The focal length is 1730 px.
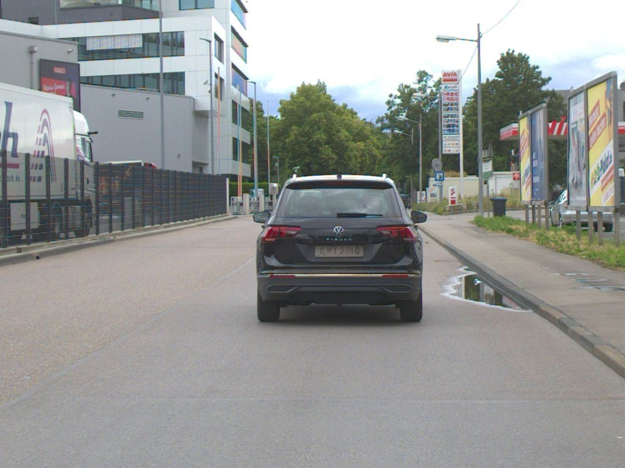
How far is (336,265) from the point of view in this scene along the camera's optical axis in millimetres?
17685

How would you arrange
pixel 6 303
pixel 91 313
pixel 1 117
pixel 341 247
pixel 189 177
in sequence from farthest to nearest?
pixel 189 177
pixel 1 117
pixel 6 303
pixel 91 313
pixel 341 247

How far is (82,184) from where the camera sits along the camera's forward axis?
1742 inches

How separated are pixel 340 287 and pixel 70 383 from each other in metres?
4.97

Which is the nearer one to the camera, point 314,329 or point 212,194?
point 314,329

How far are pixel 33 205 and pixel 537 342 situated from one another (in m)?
22.9

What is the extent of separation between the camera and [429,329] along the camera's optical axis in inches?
709

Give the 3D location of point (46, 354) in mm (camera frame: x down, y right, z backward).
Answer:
(1066, -2353, -15292)

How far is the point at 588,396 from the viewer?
12.6 meters

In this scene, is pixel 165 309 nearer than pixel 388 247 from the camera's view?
No

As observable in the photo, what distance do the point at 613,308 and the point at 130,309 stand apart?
5853 millimetres

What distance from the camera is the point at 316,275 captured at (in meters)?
17.6

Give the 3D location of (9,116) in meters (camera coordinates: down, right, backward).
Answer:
(-2.80, -7.26, -41.24)

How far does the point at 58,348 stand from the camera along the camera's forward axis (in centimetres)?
1590

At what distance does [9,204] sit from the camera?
3563 centimetres

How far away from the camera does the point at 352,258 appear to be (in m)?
17.8

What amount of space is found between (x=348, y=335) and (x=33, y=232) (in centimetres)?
2160

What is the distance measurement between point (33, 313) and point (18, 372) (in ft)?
20.5

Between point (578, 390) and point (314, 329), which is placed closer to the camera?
point (578, 390)

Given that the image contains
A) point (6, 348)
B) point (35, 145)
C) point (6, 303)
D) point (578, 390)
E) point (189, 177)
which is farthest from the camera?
point (189, 177)

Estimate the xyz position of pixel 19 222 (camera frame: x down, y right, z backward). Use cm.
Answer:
(-25, -623, -3666)

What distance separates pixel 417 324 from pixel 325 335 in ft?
4.92

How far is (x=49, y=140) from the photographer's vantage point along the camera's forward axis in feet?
148
